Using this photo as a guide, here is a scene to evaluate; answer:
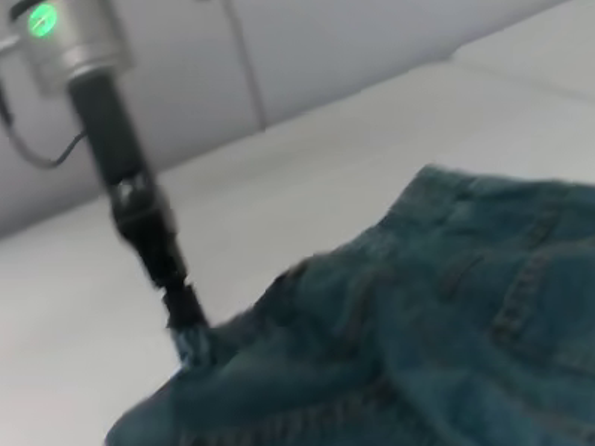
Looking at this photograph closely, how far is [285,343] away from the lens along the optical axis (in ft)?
1.663

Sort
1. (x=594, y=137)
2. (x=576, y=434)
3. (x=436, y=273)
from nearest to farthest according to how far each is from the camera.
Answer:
(x=576, y=434) < (x=436, y=273) < (x=594, y=137)

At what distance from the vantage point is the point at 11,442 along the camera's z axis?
0.520 metres

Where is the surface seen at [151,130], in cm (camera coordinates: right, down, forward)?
(-13.8, -8.7, 84.5)

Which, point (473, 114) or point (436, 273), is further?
point (473, 114)

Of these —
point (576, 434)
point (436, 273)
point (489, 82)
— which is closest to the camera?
point (576, 434)

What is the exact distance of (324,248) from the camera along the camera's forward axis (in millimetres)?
622

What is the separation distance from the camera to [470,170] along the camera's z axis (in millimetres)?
663

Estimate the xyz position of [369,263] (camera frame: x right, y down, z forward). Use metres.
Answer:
(0.043, 0.024, 0.547)

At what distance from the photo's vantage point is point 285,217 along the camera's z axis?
687mm

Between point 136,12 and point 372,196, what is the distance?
28.6cm

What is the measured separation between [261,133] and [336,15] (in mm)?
135

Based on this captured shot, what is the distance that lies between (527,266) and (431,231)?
84 millimetres

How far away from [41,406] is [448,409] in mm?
257

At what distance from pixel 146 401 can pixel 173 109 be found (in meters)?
0.407

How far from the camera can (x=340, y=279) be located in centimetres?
52.4

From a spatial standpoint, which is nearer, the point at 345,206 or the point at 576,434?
the point at 576,434

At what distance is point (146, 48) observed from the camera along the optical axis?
0.812 m

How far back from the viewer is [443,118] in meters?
0.775

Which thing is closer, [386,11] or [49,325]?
[49,325]

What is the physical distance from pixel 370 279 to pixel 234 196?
263 millimetres

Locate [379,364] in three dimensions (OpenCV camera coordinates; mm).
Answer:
(42, 72, 464)

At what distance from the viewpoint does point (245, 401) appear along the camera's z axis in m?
0.473
